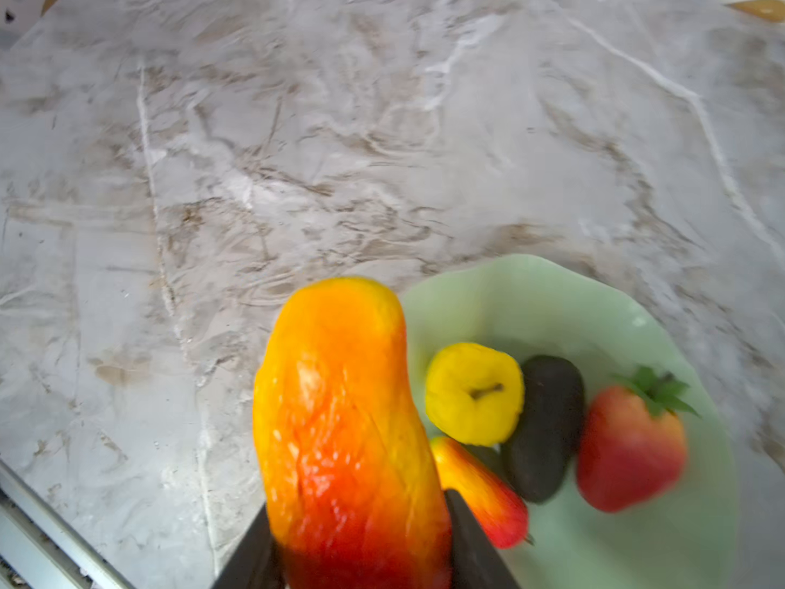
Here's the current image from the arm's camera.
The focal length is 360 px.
Q1. If the camera image is displayed rotated a half-turn, which side, right or left, would the red strawberry located at <633, 440> be on relative to the glossy yellow apple-like plastic fruit located at <475, 381>?
A1. Left

Q2. The arm nudges the red strawberry located at <633, 440> directly toward the glossy yellow apple-like plastic fruit located at <475, 381>. In which image direction does the red strawberry located at <633, 440> move, right or left?
A2. Left

